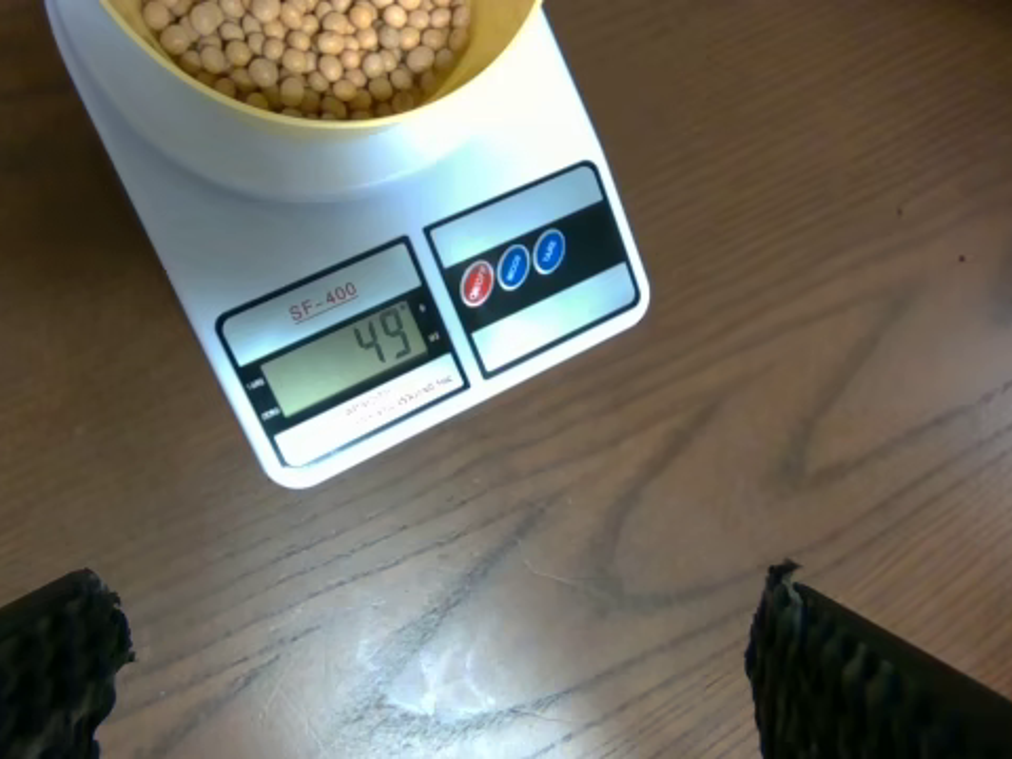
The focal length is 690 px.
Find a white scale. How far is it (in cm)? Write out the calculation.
Location: (401, 264)
Opposite edges: (159, 253), (561, 59)
Apparent span = sqrt((561 - 159)**2 + (253 - 59)**2) = 446 px
Actual span ~ 15.0 cm
Depth = focal length * actual span / apparent span = 690 * 15.0 / 446 = 23.2 cm
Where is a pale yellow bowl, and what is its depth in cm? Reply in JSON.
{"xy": [481, 51], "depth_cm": 18.2}
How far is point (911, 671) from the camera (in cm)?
7.0
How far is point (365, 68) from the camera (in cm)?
19.0
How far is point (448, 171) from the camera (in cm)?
22.6
